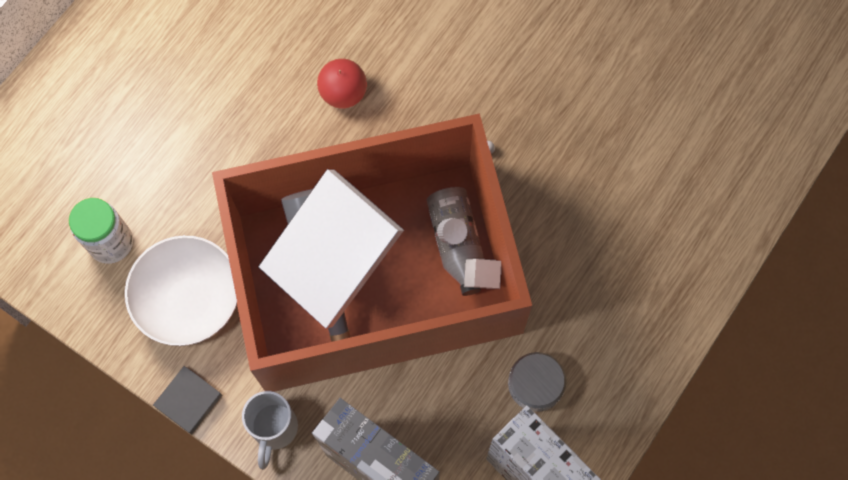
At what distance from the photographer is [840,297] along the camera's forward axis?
2.557 meters

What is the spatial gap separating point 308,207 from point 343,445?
0.345 m

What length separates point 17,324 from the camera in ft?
8.362

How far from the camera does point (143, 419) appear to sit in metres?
2.484

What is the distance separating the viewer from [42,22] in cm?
195.4

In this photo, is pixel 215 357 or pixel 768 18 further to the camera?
pixel 768 18

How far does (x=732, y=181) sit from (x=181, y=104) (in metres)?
0.898

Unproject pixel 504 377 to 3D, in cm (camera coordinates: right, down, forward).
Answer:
(12.2, 20.8, 179.7)

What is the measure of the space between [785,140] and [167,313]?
101.8 centimetres

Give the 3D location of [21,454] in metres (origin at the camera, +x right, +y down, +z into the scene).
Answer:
(-0.834, 0.445, 2.463)

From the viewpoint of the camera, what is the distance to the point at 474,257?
179.3 cm

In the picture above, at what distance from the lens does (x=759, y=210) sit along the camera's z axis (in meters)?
1.877

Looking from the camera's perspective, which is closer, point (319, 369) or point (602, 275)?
point (319, 369)

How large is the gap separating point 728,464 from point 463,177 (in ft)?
3.186

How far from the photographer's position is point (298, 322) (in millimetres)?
1822

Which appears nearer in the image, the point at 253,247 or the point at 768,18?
the point at 253,247

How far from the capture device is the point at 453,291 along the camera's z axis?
1836 mm
